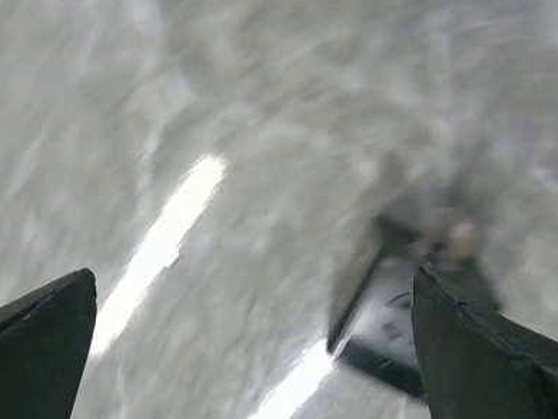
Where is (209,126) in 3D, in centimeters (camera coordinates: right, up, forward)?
(-3.6, 4.3, 29.5)

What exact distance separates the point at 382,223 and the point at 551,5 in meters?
0.129

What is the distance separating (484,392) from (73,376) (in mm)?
93

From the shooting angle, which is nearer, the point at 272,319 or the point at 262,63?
the point at 262,63

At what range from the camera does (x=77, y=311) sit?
13.6 cm

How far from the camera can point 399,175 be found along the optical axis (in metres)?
0.287

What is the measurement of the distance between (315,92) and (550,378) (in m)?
0.221

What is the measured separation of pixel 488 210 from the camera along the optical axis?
286mm

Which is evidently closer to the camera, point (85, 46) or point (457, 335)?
point (457, 335)

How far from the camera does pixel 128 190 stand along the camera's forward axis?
1.017 ft

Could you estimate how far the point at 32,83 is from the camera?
0.991 ft

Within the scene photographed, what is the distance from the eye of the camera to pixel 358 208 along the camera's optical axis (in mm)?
295

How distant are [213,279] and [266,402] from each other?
0.270ft

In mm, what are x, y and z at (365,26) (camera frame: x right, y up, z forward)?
(42, 88, 272)

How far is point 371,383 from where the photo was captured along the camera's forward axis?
0.320 meters

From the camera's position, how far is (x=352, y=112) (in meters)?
0.283

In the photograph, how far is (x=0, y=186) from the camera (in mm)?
320

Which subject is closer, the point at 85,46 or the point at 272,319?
the point at 85,46

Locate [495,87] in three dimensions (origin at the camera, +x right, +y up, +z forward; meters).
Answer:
(0.104, 0.058, 0.271)

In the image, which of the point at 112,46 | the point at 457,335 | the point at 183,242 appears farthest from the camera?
the point at 183,242

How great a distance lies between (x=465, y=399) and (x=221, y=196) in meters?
0.214

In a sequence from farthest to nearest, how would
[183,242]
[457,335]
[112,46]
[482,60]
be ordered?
[183,242] → [112,46] → [482,60] → [457,335]

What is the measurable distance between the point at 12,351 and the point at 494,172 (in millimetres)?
241
